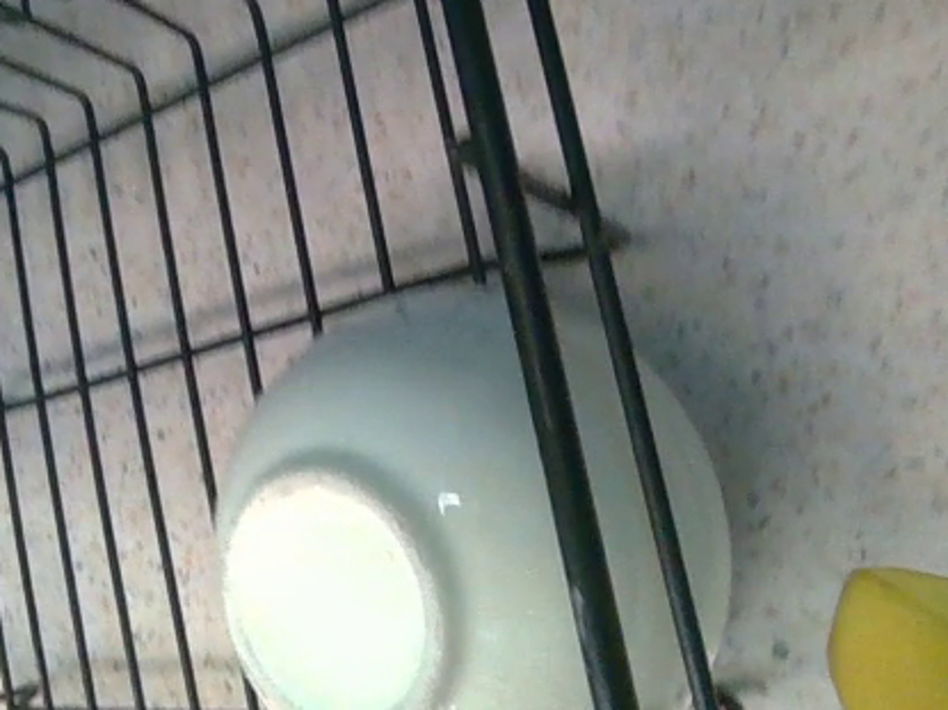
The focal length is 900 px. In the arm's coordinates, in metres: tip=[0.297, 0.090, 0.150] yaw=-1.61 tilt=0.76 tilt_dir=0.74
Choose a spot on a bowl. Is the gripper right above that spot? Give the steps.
Bowl: at (471, 574)
Going straight down, the gripper lands at: (608, 510)
Gap right in the picture ≈ -0.018 m
Gap up in the picture ≈ -0.010 m
Picture right, in the arm's axes = (cos(yaw), sin(yaw)) = (cos(-1.61), sin(-1.61)) = (-0.039, -0.999)
Picture up, in the arm's axes = (-sin(yaw), cos(yaw)) = (0.999, -0.039)
Move = gap right * picture right + gap up * picture up = -0.018 * (-0.039, -0.999) + (-0.010) * (0.999, -0.039) = (-0.009, 0.018) m
Target = tip + move = (0.297, 0.090) + (-0.009, 0.018) = (0.288, 0.108) m
Distance to move = sqrt((-0.009)^2 + 0.018^2) = 0.02012 m
Lined up (within 0.02 m)? 0.02012 >= 0.02, so no
